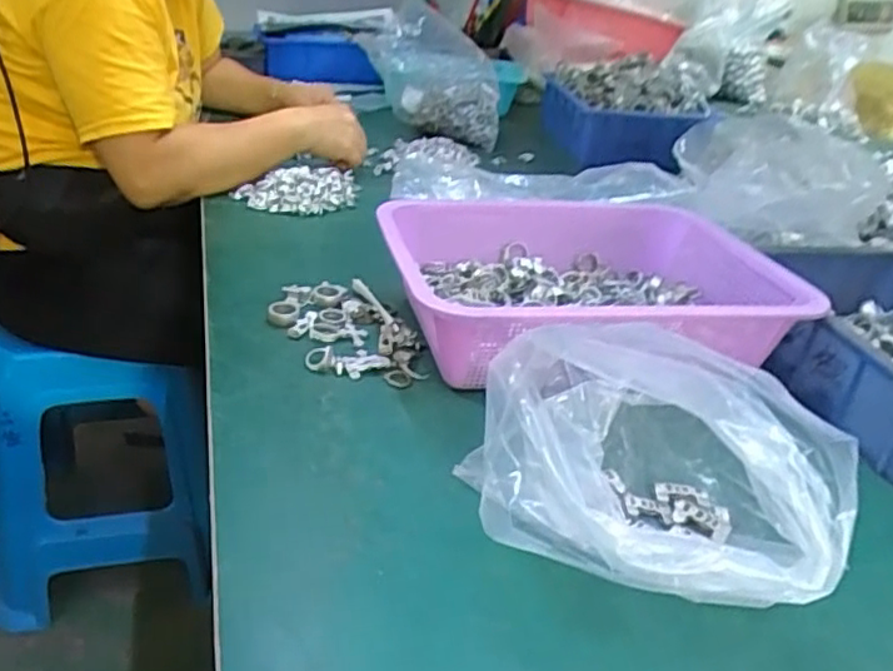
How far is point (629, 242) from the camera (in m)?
0.565
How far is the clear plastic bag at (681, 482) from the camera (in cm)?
38.7
